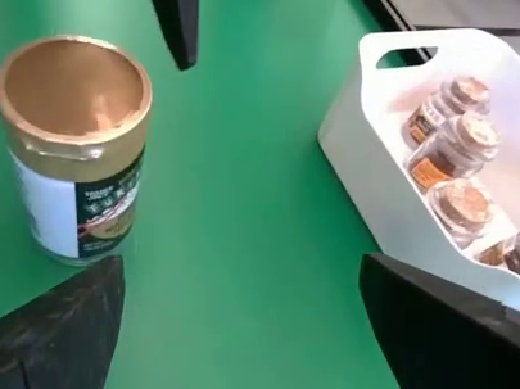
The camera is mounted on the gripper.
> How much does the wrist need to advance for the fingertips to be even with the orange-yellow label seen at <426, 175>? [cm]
About 20.1cm.
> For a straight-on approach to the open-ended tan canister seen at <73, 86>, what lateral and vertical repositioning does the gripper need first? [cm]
5.8cm left, then 4.3cm up.
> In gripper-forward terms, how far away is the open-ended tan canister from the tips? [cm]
About 7.0cm.
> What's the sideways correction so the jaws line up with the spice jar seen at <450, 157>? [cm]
16.5cm right.
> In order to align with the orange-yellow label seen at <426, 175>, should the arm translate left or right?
Right.
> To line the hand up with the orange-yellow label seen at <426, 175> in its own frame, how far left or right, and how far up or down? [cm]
15.7cm right, then 2.8cm down.
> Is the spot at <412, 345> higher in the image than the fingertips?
No.
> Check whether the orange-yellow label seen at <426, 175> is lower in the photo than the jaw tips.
No.
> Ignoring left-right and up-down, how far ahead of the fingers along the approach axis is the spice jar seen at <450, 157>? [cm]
About 19.1cm.
